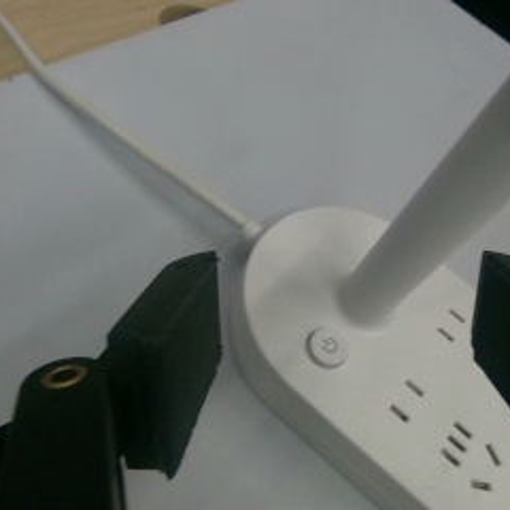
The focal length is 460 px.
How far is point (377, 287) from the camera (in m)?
0.17
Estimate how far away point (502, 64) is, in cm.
41.8
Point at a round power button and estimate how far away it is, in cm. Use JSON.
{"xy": [328, 347], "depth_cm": 17.4}
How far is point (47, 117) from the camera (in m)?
0.23
